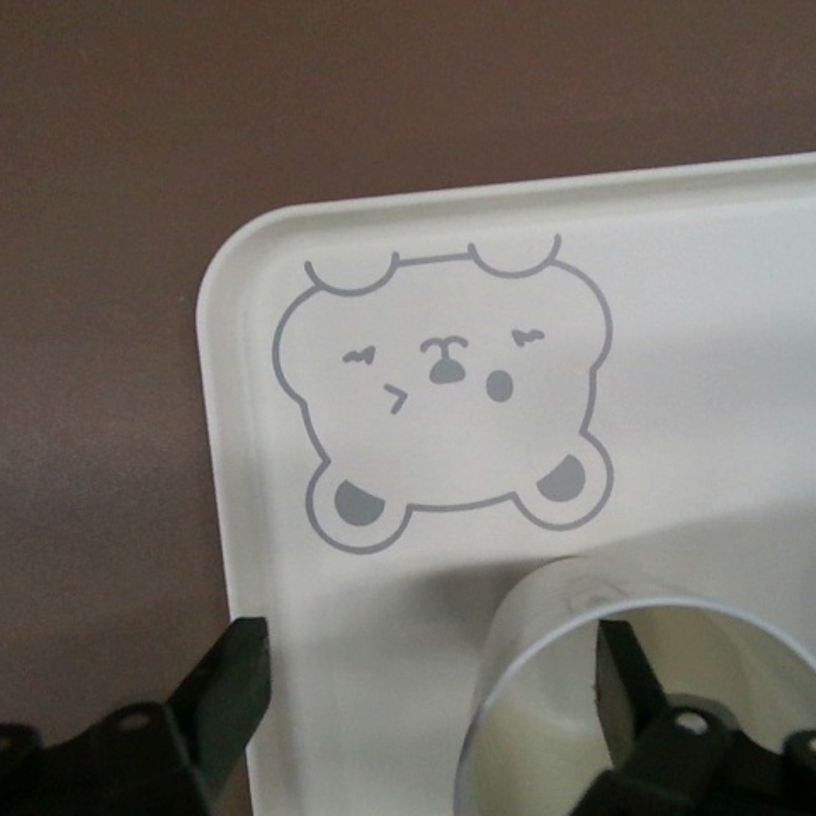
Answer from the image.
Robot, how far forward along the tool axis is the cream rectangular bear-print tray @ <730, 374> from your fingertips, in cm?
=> 4.6 centimeters
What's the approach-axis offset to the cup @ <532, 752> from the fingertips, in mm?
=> 28 millimeters
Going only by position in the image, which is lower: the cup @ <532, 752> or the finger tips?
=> the cup @ <532, 752>
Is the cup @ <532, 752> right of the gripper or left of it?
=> right
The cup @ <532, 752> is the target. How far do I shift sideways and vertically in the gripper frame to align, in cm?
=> 2.8 centimeters to the right, then 4.1 centimeters down
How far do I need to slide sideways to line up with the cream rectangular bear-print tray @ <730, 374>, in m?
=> 0.090 meters to the right
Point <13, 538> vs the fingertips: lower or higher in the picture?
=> higher
